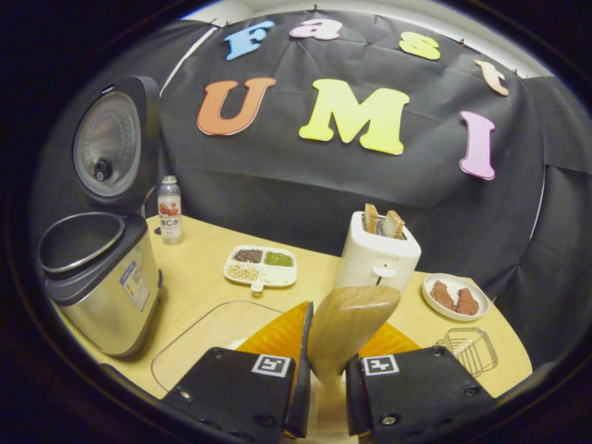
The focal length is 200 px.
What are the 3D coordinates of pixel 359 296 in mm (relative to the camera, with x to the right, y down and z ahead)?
(26, 35, 74)

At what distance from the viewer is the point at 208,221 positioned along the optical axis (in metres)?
0.73

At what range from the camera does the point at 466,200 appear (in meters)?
0.50

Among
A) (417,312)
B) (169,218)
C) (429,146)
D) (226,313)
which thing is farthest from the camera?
(429,146)

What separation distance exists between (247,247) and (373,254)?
336 mm

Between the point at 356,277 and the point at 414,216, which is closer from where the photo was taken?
the point at 356,277

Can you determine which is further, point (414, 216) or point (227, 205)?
point (227, 205)

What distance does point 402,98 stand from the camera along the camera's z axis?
0.50 metres

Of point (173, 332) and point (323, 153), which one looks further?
point (323, 153)

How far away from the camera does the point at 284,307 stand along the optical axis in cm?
31.3

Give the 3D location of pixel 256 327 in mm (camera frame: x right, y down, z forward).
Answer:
(-65, 177, 257)

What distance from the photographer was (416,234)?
22.66 inches

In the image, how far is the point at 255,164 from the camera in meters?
0.65

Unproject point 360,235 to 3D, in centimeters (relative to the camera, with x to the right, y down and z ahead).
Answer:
(9.8, 2.3, 29.1)

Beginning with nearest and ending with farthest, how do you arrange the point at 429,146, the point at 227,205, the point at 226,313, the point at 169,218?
the point at 226,313 < the point at 169,218 < the point at 429,146 < the point at 227,205

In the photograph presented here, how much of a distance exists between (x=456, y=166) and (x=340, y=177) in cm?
41.9

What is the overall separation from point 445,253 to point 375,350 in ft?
2.28

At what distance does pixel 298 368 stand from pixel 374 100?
2.532 feet

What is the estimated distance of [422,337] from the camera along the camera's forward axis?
0.778ft

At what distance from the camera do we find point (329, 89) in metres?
0.56

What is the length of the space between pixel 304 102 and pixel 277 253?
0.58 meters

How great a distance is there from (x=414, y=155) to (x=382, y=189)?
18.0 cm

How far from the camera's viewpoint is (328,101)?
22.42 inches
